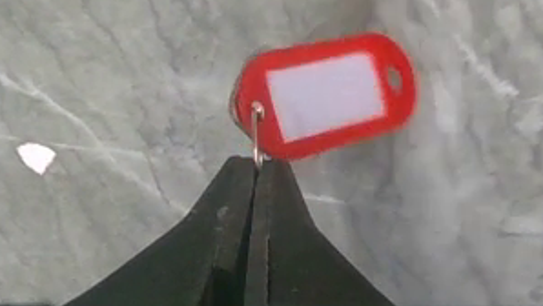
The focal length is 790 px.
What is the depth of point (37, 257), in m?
0.21
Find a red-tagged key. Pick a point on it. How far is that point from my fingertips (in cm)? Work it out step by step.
Where the fingertips would meet: at (254, 181), depth ≈ 14.9 cm
Red-tagged key: at (332, 86), depth ≈ 16.1 cm
Ahead = object depth − fingertip depth = 16.1 − 14.9 = 1.2 cm
Right of the fingertips ≈ 1.5 cm
Down from the fingertips ≈ -1.8 cm
Distance = √(ahead² + right² + down²) = √(1.2² + 1.5² + (-1.8)²) = 2.6 cm
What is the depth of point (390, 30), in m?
0.19
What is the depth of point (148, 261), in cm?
9.4
